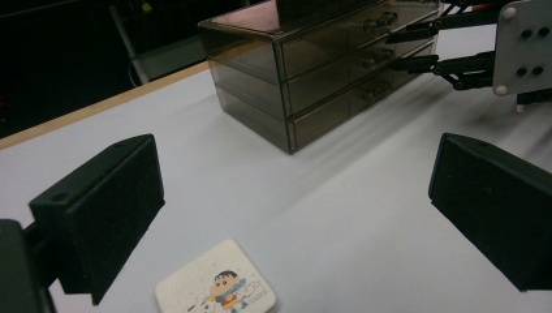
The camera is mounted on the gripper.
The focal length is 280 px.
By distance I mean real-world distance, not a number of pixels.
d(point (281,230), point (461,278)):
11 centimetres
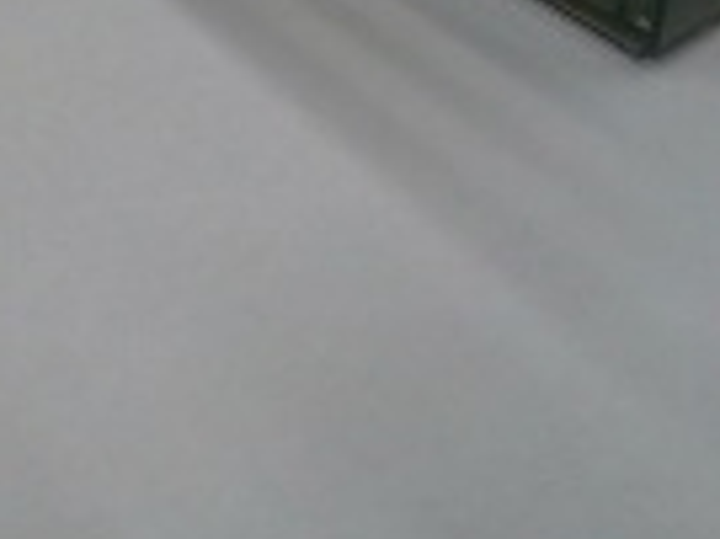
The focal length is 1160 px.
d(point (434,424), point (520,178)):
5 centimetres
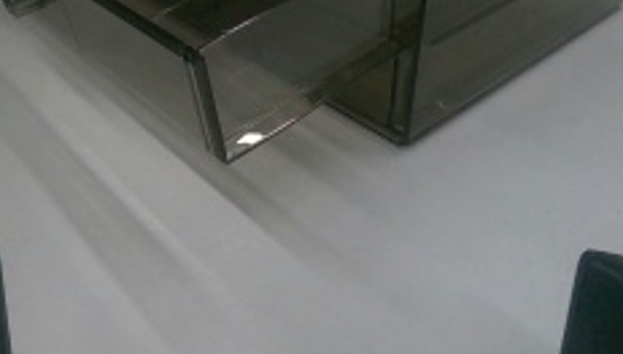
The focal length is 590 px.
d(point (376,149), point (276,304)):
7 centimetres
